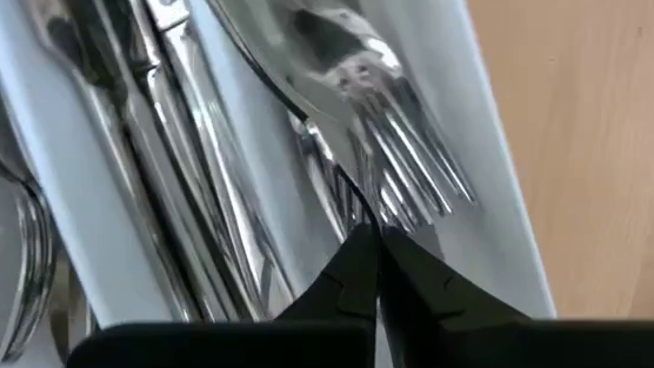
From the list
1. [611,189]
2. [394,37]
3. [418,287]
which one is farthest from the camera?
[611,189]

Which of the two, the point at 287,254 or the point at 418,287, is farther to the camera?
the point at 287,254

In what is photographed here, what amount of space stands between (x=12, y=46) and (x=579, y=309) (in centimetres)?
21.6

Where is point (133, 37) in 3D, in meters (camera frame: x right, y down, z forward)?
(-0.061, -0.046, 0.121)

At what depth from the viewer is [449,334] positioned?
54 mm

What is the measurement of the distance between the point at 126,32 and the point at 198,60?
0.079 ft

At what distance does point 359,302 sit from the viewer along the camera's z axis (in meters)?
0.063

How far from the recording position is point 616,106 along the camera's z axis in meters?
0.135

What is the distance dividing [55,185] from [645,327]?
13.8 cm

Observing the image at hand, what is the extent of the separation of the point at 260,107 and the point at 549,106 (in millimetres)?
105

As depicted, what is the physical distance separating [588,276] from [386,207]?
9.2 centimetres

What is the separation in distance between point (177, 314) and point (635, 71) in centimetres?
18.5

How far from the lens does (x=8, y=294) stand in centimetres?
12.1

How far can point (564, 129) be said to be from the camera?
0.452 ft

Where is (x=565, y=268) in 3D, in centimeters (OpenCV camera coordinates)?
(9.4, 3.3, 14.5)

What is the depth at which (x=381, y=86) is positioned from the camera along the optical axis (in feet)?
0.388

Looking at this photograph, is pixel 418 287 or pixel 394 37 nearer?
pixel 418 287

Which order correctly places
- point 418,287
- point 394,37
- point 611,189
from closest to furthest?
1. point 418,287
2. point 394,37
3. point 611,189

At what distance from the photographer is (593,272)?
145mm

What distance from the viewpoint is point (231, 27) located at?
118 mm

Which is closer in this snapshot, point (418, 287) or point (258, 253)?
point (418, 287)

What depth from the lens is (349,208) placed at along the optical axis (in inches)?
4.86

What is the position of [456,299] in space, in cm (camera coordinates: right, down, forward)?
(2.2, 1.9, 6.3)
